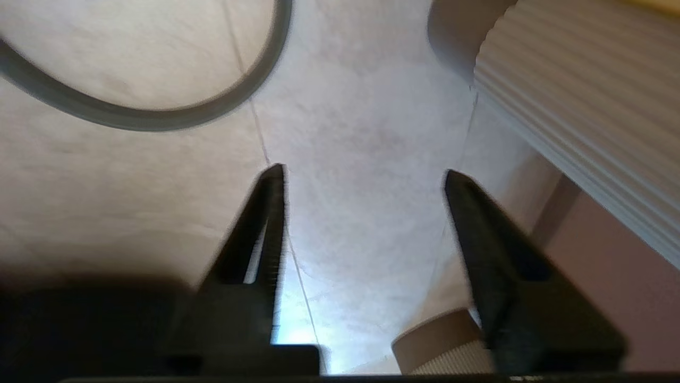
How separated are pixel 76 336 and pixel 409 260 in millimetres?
570

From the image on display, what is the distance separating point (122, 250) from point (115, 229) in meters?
0.04

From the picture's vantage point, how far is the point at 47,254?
42.9cm

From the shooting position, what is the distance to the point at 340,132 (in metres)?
0.46

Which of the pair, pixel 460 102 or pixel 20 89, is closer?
pixel 20 89

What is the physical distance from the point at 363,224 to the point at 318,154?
0.603ft

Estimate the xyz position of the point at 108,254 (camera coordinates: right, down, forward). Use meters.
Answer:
(-0.321, 0.083, 0.462)

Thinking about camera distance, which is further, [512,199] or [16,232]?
[512,199]

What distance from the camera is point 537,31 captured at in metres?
0.27

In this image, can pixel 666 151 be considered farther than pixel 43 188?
No

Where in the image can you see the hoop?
[159, 114]

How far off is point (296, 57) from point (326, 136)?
0.12 metres

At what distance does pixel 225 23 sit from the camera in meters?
0.32

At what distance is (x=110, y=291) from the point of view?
18.61 inches

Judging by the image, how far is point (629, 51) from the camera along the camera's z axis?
0.729ft

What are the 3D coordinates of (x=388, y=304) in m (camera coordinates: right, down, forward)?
(0.114, 0.264, 0.813)

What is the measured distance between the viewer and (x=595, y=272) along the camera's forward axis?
70.0 centimetres

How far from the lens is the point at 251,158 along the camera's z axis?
0.43m
